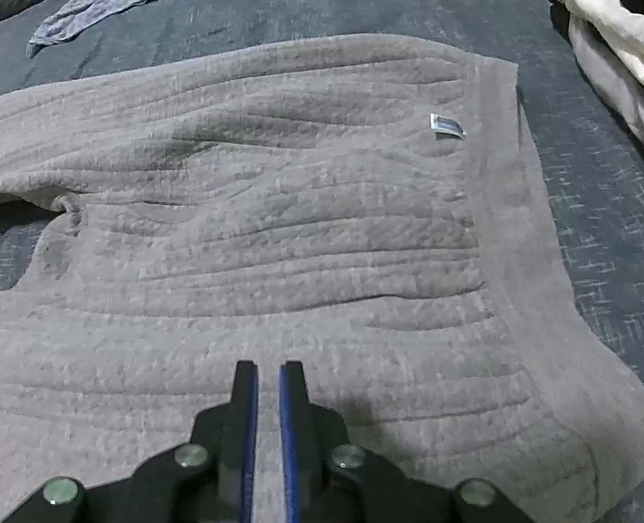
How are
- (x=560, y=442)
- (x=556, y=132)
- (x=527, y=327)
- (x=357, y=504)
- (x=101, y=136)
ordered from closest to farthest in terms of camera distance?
(x=357, y=504) → (x=560, y=442) → (x=527, y=327) → (x=556, y=132) → (x=101, y=136)

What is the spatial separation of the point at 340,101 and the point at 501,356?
19.4 centimetres

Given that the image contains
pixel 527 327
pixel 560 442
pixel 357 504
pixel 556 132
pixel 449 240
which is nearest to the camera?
pixel 357 504

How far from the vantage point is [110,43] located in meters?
0.445

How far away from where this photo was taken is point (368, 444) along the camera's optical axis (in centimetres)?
15.5

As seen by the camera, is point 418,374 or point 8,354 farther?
point 8,354

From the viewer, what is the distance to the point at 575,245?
0.677 ft

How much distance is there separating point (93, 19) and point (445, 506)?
0.721 metres

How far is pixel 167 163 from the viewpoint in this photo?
25.2cm

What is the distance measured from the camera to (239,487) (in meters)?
0.072

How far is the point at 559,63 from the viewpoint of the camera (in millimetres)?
309

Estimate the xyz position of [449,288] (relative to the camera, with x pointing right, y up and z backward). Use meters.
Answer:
(0.061, -0.013, -0.193)

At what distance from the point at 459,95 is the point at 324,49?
10.3cm

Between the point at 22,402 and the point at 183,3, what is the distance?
533 millimetres

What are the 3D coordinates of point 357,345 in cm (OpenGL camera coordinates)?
(1.6, -3.5, -17.6)

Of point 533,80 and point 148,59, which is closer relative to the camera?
point 533,80

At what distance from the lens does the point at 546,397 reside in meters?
0.158

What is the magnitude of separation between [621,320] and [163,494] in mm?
218

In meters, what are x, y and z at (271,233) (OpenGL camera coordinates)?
(-0.026, 0.014, -0.216)

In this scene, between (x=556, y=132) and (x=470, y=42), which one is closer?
(x=556, y=132)

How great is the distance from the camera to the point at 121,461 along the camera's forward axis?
0.165 m

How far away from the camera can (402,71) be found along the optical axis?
0.279 m

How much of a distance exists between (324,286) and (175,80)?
0.745ft
